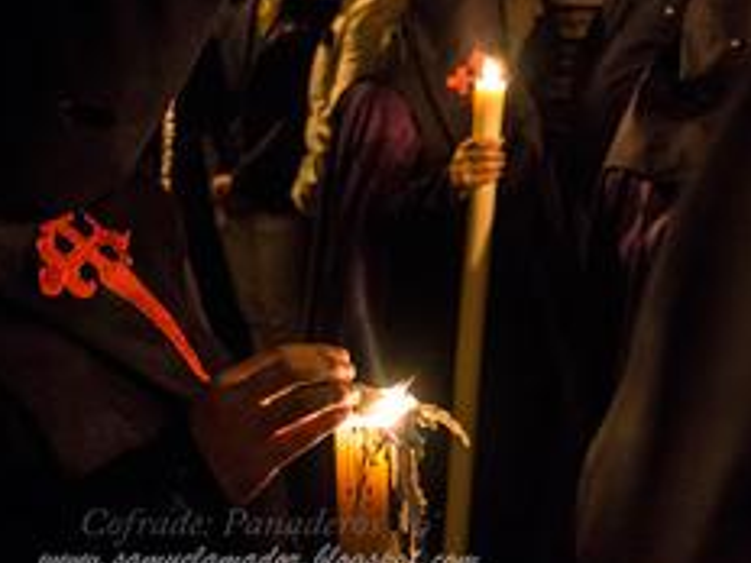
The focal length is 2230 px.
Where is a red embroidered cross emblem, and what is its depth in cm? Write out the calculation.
Position in the image: (105, 270)
Edge pixels: (43, 224), (205, 370)
Span in the image = √((205 - 43)² + (370 - 224)²) = 218 px
Physical span ≈ 18.8 cm
Depth = focal length × physical span / span in the image = 2230 × 18.8 / 218 = 192.3 cm
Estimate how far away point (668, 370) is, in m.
1.365
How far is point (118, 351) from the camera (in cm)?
190.0
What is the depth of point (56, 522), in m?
1.851
